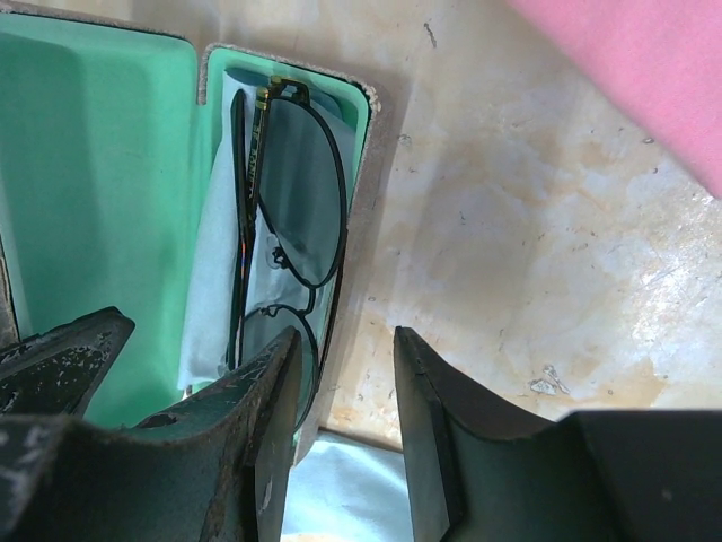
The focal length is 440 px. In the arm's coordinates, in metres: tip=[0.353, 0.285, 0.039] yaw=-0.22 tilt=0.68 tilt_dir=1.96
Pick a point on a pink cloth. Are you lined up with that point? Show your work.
Pink cloth: pixel (650, 53)
Where the gripper would land if lowered straight down: (376, 309)
Offset right in the picture ≈ 0.072 m
Offset up in the picture ≈ 0.083 m
Picture right, in the arm's axes = (cos(yaw), sin(yaw)) = (cos(-0.22), sin(-0.22)) = (0.976, -0.218)
Picture up, in the arm's axes = (-sin(yaw), cos(yaw)) = (0.218, 0.976)
Move = offset right × picture right + offset up × picture up = 0.072 × (0.976, -0.218) + 0.083 × (0.218, 0.976) = (0.088, 0.065) m
Target = tip + move = (0.353, 0.285) + (0.088, 0.065) = (0.441, 0.350) m
Distance to move = √(0.088² + 0.065²) = 0.109 m
Lined up (within 0.02 m)? 0.109 ≥ 0.02, so no
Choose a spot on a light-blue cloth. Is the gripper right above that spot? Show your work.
Light-blue cloth: pixel (346, 494)
Where the gripper would land if lowered straight down: (376, 309)
Offset right in the picture ≈ -0.013 m
Offset up in the picture ≈ -0.095 m
Picture right, in the arm's axes = (cos(yaw), sin(yaw)) = (cos(-0.22), sin(-0.22)) = (0.976, -0.218)
Picture up, in the arm's axes = (-sin(yaw), cos(yaw)) = (0.218, 0.976)
Move = offset right × picture right + offset up × picture up = -0.013 × (0.976, -0.218) + (-0.095) × (0.218, 0.976) = (-0.033, -0.090) m
Target = tip + move = (0.353, 0.285) + (-0.033, -0.090) = (0.320, 0.195) m
Distance to move = √((-0.033)² + (-0.090)²) = 0.096 m
Lined up (within 0.02 m)? 0.096 ≥ 0.02, so no
